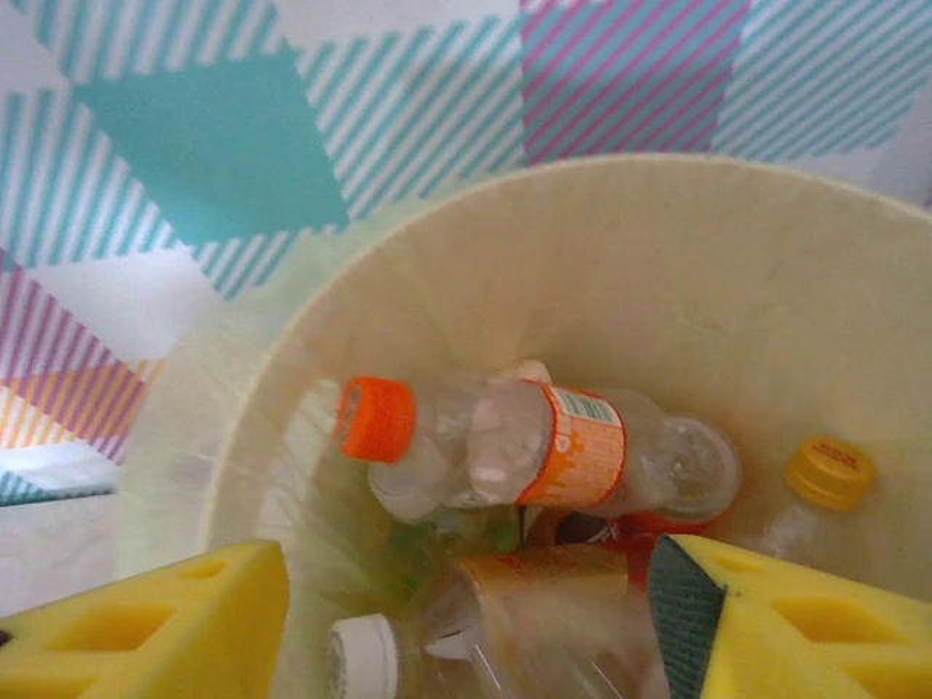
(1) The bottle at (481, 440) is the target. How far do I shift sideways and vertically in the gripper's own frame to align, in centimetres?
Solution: Go 0.7 centimetres right and 6.0 centimetres down.
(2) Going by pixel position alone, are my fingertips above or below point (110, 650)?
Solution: The fingertips appear above point (110, 650) in the picture.
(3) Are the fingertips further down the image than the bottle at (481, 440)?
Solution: Yes.
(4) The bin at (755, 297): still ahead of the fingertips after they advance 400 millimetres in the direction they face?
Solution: no
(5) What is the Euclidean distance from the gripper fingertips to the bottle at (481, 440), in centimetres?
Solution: Distance is 13.5 centimetres.
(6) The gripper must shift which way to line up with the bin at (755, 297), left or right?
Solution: The bin at (755, 297)? right.
